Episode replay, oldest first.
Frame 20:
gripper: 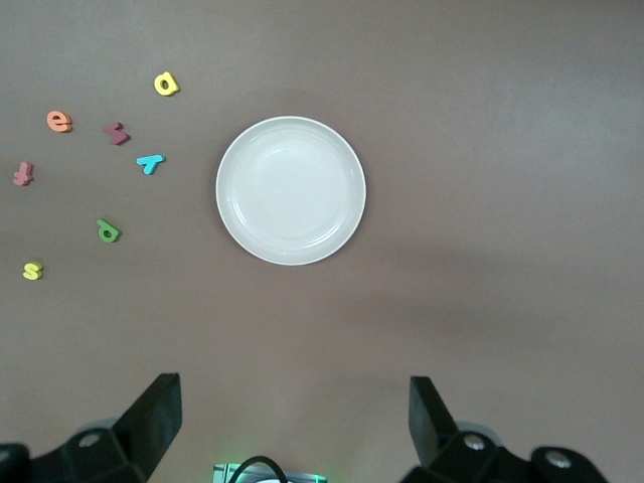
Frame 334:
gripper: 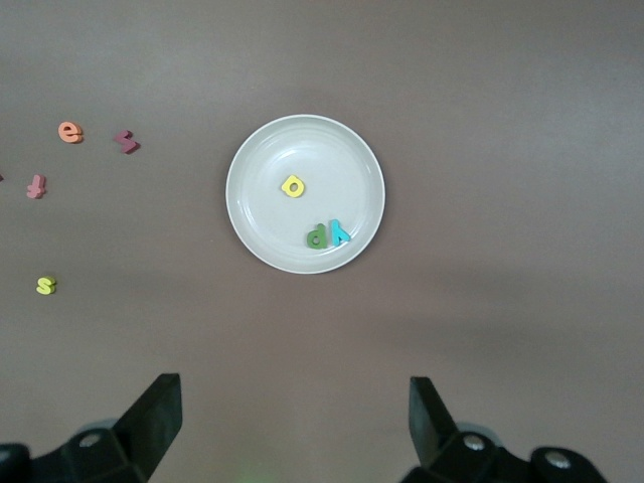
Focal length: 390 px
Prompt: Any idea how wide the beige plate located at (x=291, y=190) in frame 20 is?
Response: Just about 201 millimeters.

